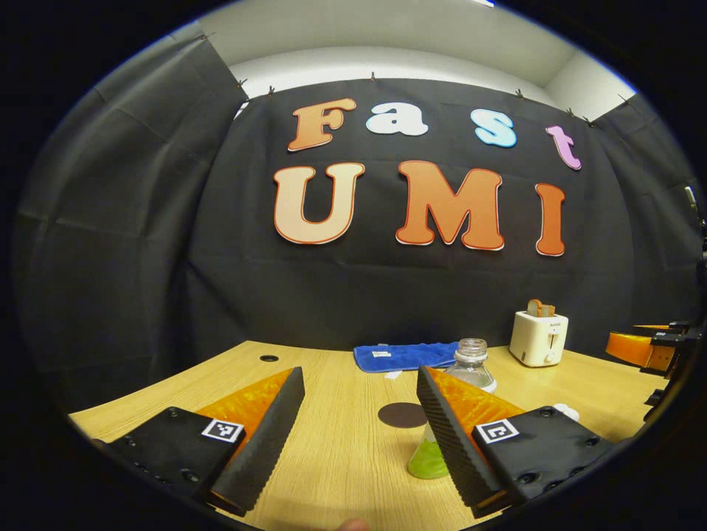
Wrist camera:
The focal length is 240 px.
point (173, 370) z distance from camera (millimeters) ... 576
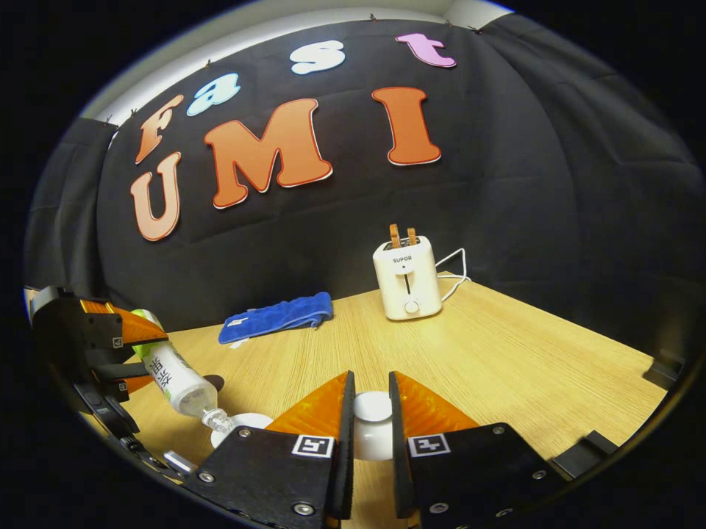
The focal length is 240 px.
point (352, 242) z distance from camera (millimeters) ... 738
